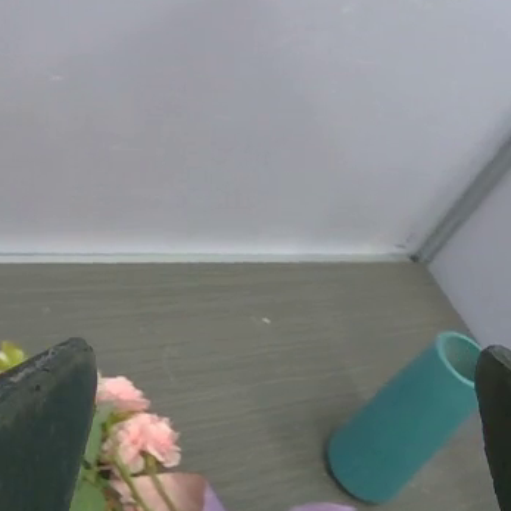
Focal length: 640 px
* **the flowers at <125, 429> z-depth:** 59.3 centimeters
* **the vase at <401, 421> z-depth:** 65.3 centimeters
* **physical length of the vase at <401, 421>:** 22.1 centimeters
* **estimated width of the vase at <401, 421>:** 8.6 centimeters
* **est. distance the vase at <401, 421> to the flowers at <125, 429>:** 27.4 centimeters
